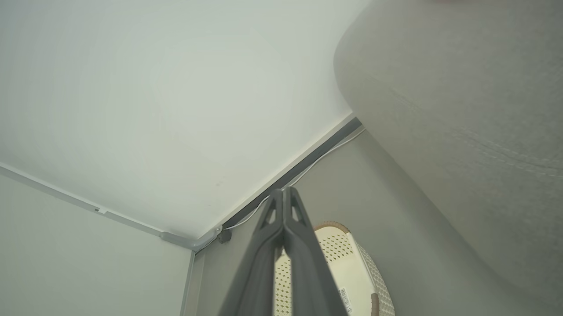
1. what is distance of the surface at x=342, y=252 to the camera
Roughly is fine.
546 mm
2. How much farther from the viewer is the surface at x=126, y=90 than the surface at x=377, y=56? Roughly is fine.
295 mm
3. Distance of the surface at x=214, y=16 from camera < 200 mm? Return a boolean.
False
4. How far off is the surface at x=412, y=15 from whoever took this picture? Roughly is fine.
286 mm
